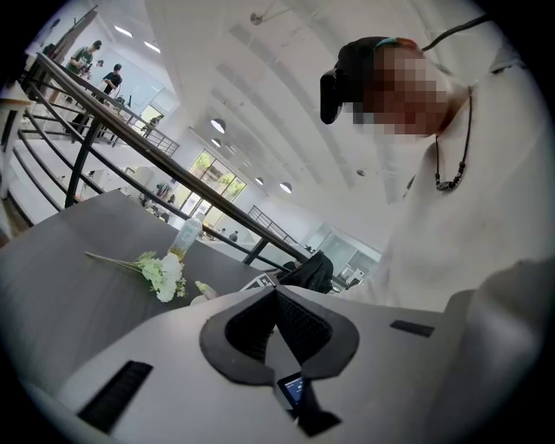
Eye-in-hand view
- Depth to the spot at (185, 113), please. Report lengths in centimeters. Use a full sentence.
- In camera coordinates, the spot at (185, 113) has a depth of 374 centimetres.
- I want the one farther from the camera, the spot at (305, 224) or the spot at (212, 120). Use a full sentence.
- Ranking the spot at (305, 224) and the spot at (212, 120) by depth, the farther comes out as the spot at (305, 224).
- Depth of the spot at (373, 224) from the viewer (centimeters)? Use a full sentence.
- The estimated depth of the spot at (373, 224) from the camera is 337 centimetres.
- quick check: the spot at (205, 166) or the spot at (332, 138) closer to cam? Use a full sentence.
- Weighing the spot at (205, 166) against the spot at (332, 138) for camera distance, the nearer is the spot at (332, 138).
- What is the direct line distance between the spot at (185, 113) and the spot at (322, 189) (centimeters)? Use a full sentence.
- The spot at (185, 113) and the spot at (322, 189) sit about 656 centimetres from each other.
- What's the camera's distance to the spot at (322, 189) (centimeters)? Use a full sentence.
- The depth of the spot at (322, 189) is 535 centimetres.
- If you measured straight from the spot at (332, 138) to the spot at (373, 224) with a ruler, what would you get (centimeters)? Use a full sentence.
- The distance of the spot at (332, 138) from the spot at (373, 224) is about 269 centimetres.
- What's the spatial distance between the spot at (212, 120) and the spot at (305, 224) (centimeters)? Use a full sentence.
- Measured point to point, the spot at (212, 120) and the spot at (305, 224) are 484 centimetres apart.
